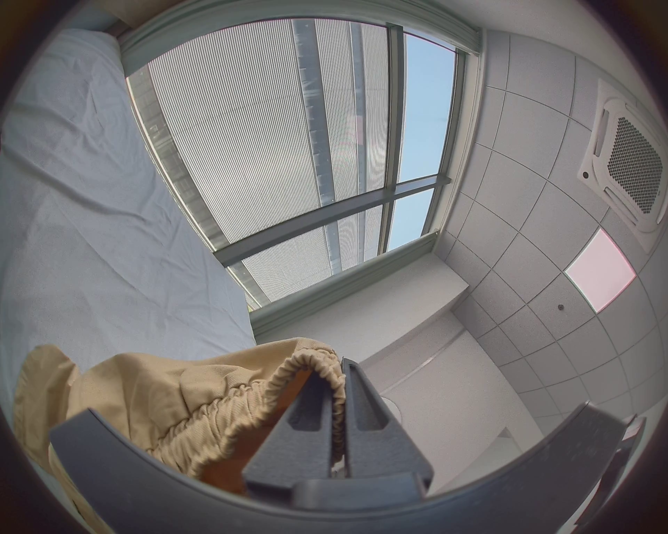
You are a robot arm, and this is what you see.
1. What is the distance between the surface at column 481, row 263 and the surface at column 402, row 215, measured point to point?
1.26 m
2. The surface at column 456, row 410 is how far from the camera?
1.93 m
3. Estimate, in the real 3D scene, the distance from the surface at column 429, row 253 to the surface at column 456, row 410.
2.53 m
4. The surface at column 402, row 215: less than 1 m from camera? Yes or no?
No
5. If I'm looking through this camera, how far away is the surface at column 179, row 266?
0.65 m
6. How far is the surface at column 481, row 263 from me, looking through this camera?
1.96 m
